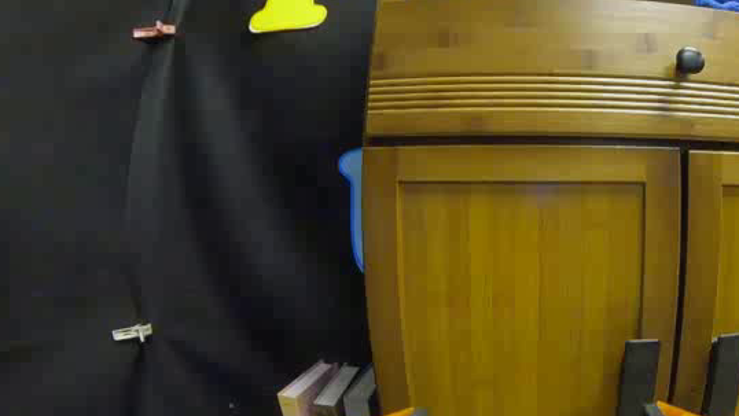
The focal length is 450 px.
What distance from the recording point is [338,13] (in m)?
0.86

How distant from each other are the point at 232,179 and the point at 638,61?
802 mm

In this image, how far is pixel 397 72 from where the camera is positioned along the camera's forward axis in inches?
14.86

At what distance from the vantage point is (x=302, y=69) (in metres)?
0.88

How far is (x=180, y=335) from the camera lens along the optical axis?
3.069ft

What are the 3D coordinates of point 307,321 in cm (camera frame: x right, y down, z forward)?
(-14.4, 26.3, 89.5)

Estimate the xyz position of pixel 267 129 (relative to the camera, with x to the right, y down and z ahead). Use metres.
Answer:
(-0.223, -0.178, 0.896)

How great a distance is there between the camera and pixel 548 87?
335 mm

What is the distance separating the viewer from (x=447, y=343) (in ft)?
1.24

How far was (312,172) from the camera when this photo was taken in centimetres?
87.9

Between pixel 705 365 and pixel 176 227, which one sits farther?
pixel 176 227

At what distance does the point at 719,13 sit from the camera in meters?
0.28

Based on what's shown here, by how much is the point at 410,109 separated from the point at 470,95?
0.05 metres

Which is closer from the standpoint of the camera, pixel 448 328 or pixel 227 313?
pixel 448 328

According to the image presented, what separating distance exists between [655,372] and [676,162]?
21.2 cm

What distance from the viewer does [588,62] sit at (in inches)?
12.78

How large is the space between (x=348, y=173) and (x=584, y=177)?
0.57 metres

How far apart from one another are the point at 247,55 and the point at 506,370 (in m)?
0.86

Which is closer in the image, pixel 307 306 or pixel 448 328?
pixel 448 328

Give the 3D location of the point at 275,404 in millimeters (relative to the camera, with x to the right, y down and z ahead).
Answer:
(-259, 501, 928)

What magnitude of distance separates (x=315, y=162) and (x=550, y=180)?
60.3cm
